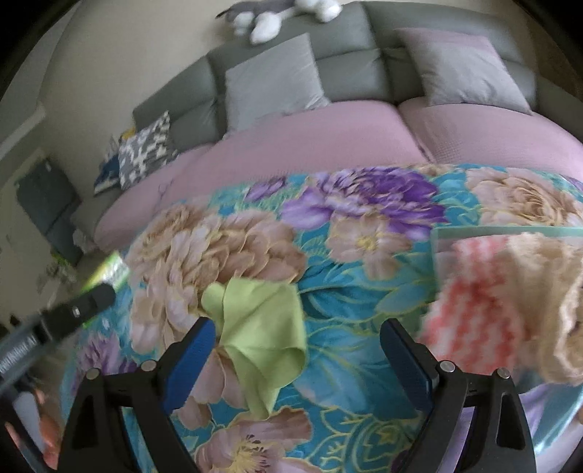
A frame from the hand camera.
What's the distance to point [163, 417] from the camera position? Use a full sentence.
Judging by eye, point [163, 417] is 44 millimetres from the camera.
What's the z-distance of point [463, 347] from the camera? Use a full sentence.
The camera's distance to point [463, 347] comes out to 96 millimetres.
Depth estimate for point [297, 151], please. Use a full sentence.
From where the picture was taken, point [297, 151] is about 426 millimetres away.
